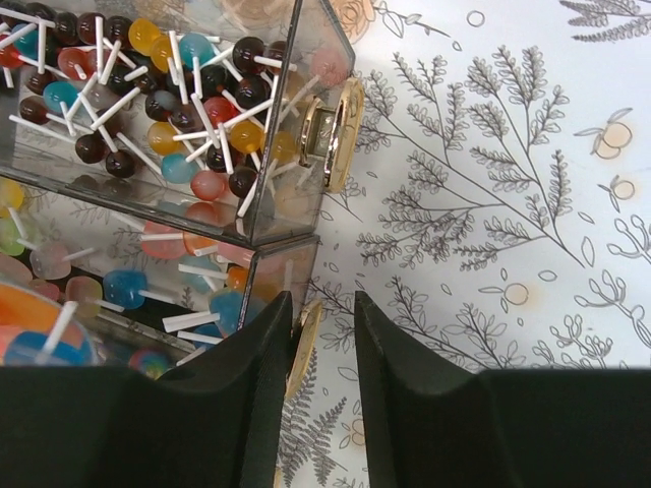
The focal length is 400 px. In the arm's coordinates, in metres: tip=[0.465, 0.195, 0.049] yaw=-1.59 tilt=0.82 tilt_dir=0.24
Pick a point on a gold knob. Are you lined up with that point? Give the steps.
Gold knob: pixel (329, 132)
Where the gripper would land if lowered straight down: (343, 284)
Gap right in the picture ≈ 0.005 m (as if seen from straight overhead; perspective puts the point's pixel left of the landing spot)
Gap up in the picture ≈ 0.059 m
Picture right, in the arm's axes = (cos(yaw), sin(yaw)) = (cos(-1.59), sin(-1.59)) = (-0.019, -1.000)
Picture up, in the arm's axes = (-sin(yaw), cos(yaw)) = (1.000, -0.019)
Move = gap right * picture right + gap up * picture up = 0.005 * (-0.019, -1.000) + 0.059 * (1.000, -0.019) = (0.059, -0.006) m
Target = tip + move = (0.465, 0.195) + (0.059, -0.006) = (0.524, 0.189) m
Length of the move = sqrt(0.059^2 + (-0.006)^2) = 0.059 m
Lined up (within 0.02 m)? 0.059 >= 0.02, so no
